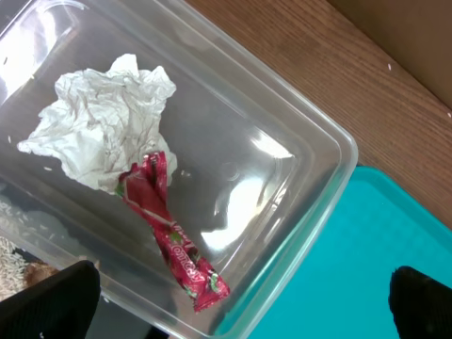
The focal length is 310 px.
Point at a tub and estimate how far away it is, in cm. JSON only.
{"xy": [325, 141], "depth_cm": 24.3}
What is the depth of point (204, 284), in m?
0.233
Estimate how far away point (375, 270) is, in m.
0.338
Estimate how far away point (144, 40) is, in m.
0.295
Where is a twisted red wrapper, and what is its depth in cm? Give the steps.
Position in the image: (170, 236)
Edges: (138, 165), (207, 308)
Apparent span = √((207 - 138)² + (308 - 165)²) = 159 px
Actual span ≈ 12.9 cm
Depth = focal length × actual span / apparent span = 310 × 12.9 / 159 = 25.2 cm
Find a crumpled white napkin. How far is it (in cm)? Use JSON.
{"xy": [104, 123], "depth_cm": 25.4}
